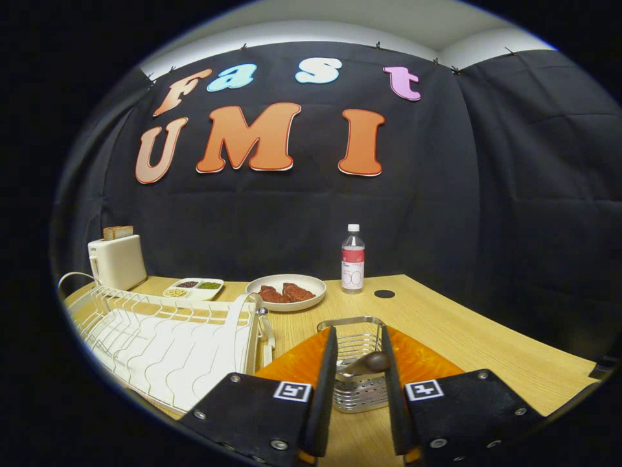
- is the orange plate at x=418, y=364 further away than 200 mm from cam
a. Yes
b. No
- b.
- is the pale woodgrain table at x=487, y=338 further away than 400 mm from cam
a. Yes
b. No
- b.
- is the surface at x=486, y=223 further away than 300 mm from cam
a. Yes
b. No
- a.
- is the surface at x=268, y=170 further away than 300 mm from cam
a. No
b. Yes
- b.
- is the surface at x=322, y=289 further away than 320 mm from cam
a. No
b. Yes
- b.
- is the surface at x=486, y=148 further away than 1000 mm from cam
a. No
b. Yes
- a.
